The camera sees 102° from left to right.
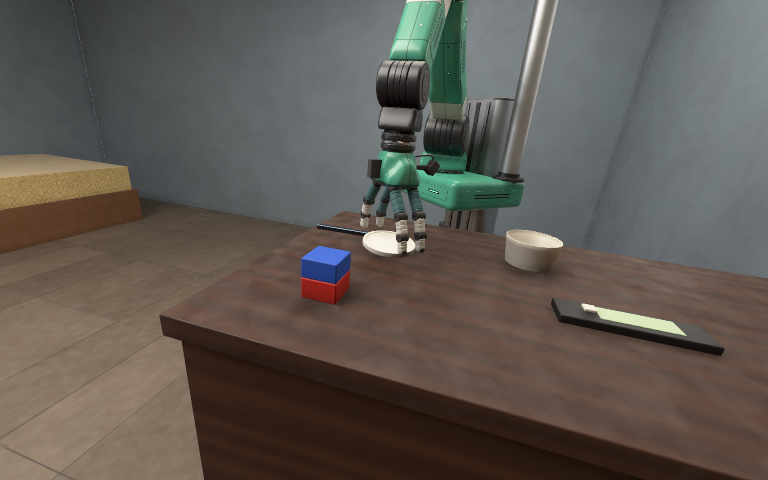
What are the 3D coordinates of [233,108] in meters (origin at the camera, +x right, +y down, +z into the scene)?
(-1.526, -1.334, 3.169)

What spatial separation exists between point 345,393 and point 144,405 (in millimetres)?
1312

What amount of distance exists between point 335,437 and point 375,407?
2.99 inches

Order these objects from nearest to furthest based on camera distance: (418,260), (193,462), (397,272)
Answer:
(397,272), (418,260), (193,462)

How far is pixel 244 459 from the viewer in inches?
16.59

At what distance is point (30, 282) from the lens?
1912mm

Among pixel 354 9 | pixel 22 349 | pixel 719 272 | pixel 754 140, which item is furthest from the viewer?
pixel 354 9

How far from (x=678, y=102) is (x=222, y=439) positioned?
2.529m

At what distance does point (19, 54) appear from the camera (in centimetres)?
300.0

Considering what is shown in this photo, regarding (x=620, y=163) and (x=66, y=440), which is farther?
(x=620, y=163)

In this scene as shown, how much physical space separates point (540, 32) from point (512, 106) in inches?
7.24

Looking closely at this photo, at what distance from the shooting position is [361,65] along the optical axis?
271.1 cm

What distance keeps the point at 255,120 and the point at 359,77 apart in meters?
1.170

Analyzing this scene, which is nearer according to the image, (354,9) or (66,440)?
(66,440)

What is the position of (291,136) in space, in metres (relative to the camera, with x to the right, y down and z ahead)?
(-0.915, -1.024, 3.090)

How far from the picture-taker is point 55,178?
2.460 m

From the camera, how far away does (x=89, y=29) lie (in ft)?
10.979

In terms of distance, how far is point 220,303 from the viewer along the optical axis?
1.278ft

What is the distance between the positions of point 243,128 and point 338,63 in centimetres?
120.6

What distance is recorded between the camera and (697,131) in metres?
1.566

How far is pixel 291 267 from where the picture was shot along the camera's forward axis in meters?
0.501

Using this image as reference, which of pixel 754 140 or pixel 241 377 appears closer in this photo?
pixel 241 377

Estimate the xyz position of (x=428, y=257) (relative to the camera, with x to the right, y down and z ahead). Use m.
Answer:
(0.084, 0.033, 0.590)
